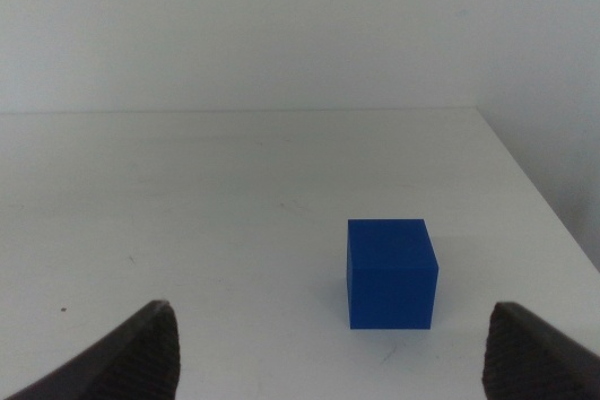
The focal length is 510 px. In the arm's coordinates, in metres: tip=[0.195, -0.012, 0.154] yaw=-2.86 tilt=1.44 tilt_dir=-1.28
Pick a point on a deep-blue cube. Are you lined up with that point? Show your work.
Deep-blue cube: pixel (391, 255)
Spot straight below the gripper: below the image
Error right in the image ≈ 0.042 m
Error up in the image ≈ 0.165 m
Image right, in the arm's axes = (cos(yaw), sin(yaw)) = (cos(-2.86), sin(-2.86)) = (-0.961, -0.278)
Image up, in the arm's axes = (-sin(yaw), cos(yaw)) = (0.278, -0.961)
Move = error right × image right + error up × image up = 0.042 × (-0.961, -0.278) + 0.165 × (0.278, -0.961) = (0.006, -0.170) m
New position = tip + move = (0.195, -0.012) + (0.006, -0.170) = (0.201, -0.182) m
Distance to move = √(0.006² + (-0.170)²) = 0.170 m
Lined up (within 0.02 m)? 0.170 ≥ 0.02, so no
